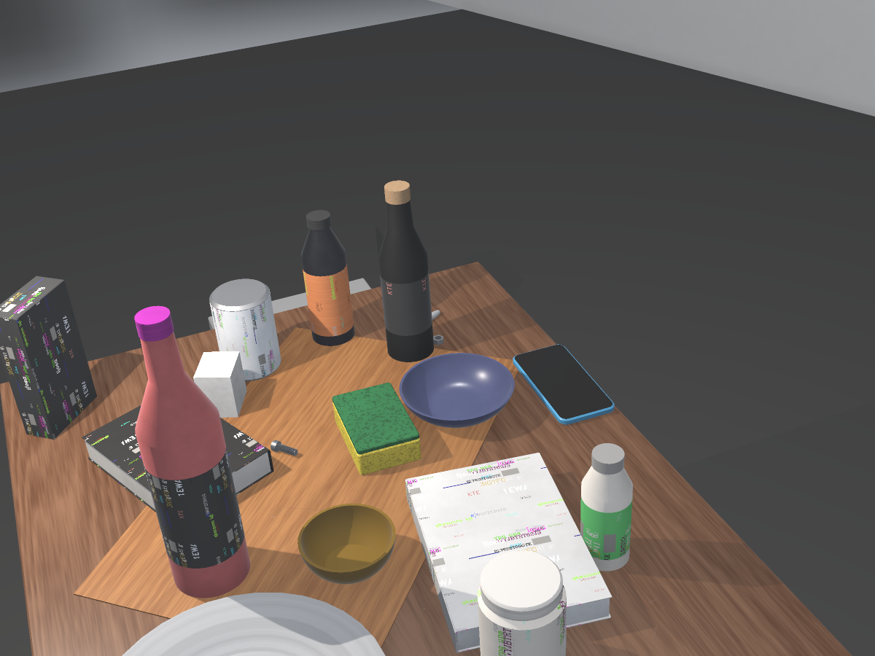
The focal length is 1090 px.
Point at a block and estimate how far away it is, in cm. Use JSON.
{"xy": [222, 381], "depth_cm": 127.1}
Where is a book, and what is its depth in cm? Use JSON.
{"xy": [495, 525], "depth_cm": 107.8}
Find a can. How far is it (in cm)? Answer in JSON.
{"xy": [246, 326], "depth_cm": 131.4}
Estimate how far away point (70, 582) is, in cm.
108.6
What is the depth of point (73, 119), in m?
4.812
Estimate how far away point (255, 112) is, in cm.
475.1
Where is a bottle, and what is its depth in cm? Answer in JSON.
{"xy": [405, 280], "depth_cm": 131.2}
